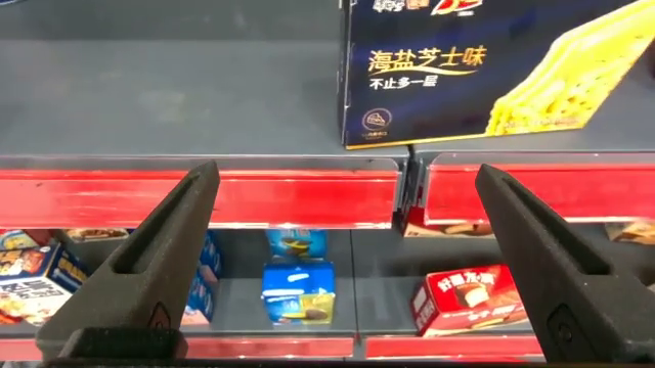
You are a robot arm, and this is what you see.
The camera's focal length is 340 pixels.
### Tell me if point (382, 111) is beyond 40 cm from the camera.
no

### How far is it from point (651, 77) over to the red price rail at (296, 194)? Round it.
29 cm

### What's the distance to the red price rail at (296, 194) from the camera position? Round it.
21 cm

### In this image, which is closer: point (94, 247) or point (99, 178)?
point (99, 178)

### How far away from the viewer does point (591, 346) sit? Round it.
7 cm

